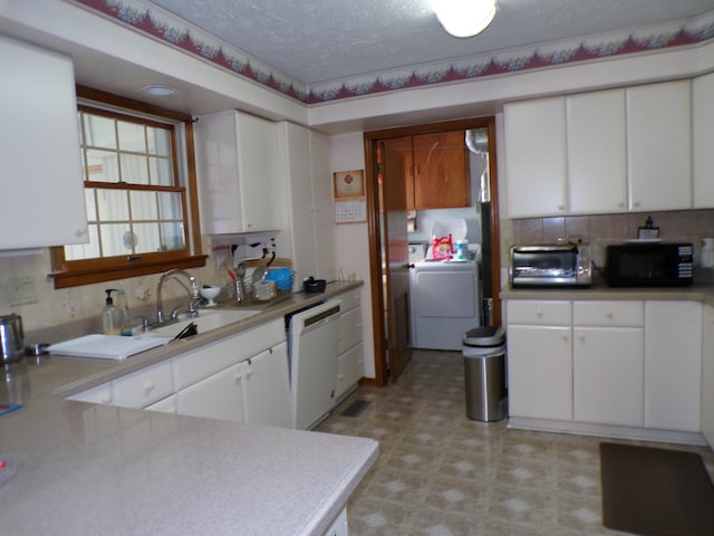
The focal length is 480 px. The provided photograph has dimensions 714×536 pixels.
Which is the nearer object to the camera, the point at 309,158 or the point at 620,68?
the point at 620,68

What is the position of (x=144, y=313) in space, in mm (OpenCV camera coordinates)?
(-1132, 241, 2559)

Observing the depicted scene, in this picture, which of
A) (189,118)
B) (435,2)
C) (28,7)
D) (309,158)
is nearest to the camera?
(28,7)

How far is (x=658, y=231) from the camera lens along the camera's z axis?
122 inches

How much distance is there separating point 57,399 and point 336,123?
2624 mm

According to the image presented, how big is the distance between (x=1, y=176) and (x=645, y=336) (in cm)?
310

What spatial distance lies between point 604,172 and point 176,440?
282 centimetres

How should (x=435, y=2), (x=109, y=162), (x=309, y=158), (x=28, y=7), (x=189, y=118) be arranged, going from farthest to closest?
(x=309, y=158) > (x=189, y=118) > (x=109, y=162) > (x=435, y=2) > (x=28, y=7)

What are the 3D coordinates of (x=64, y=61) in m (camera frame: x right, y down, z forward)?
(-1.13, -0.79, 1.85)

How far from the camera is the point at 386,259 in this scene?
13.0 ft

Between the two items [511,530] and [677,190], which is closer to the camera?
[511,530]

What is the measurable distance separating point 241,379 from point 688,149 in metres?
2.80

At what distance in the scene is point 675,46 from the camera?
2646mm

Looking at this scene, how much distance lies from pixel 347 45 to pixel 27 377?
222 cm

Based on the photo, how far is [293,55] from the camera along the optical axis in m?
2.82

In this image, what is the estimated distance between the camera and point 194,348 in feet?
6.87

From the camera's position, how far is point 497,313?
140 inches

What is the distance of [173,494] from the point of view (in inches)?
32.8

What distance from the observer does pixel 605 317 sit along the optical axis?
276cm

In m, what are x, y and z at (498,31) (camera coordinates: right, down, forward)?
(0.77, -1.29, 2.63)

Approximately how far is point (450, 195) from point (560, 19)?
253 cm

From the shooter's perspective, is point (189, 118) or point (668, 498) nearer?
point (668, 498)

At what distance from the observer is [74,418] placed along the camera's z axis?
48.4 inches
